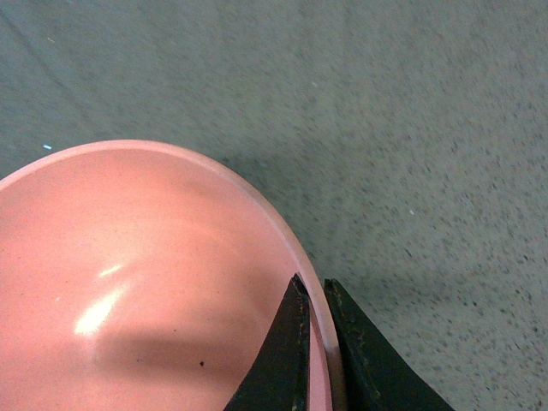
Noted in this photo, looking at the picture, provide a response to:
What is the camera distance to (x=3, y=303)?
0.419ft

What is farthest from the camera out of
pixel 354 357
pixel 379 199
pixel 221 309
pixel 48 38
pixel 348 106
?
pixel 48 38

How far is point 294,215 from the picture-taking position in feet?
0.80

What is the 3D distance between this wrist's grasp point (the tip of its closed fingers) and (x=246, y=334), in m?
0.04

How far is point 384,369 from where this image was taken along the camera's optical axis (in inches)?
2.55

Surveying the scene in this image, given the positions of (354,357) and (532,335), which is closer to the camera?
(354,357)

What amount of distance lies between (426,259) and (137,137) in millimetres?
252

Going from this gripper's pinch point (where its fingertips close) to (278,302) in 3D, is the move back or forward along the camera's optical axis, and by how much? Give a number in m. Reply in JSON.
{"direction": "forward", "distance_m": 0.023}

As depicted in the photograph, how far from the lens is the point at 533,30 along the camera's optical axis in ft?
0.95

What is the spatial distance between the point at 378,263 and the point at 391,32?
0.22 metres

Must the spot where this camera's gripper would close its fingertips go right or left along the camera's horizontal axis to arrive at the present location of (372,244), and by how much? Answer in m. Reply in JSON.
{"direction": "right", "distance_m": 0.057}

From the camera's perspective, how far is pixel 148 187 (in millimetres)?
122

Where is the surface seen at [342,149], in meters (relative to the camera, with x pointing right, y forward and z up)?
(0.052, 0.263, 0.046)

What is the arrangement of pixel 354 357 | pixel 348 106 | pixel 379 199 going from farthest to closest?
pixel 348 106
pixel 379 199
pixel 354 357

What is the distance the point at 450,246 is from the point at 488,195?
0.05 metres

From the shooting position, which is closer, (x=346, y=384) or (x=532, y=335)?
(x=346, y=384)

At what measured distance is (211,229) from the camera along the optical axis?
0.13 m

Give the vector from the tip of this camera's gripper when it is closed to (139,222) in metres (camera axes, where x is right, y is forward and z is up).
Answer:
(-0.062, 0.036, 0.017)

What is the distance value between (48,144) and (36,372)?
0.25 metres

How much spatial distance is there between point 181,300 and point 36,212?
62 mm

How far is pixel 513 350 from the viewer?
0.19 m

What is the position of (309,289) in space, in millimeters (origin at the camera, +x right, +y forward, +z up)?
(9, 86, -20)

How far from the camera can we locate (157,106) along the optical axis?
31.2 cm

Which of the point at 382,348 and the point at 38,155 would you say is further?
the point at 38,155

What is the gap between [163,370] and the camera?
0.13 meters

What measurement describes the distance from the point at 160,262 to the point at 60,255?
3.9 centimetres

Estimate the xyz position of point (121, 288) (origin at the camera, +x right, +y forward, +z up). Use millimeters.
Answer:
(-65, 143, -33)
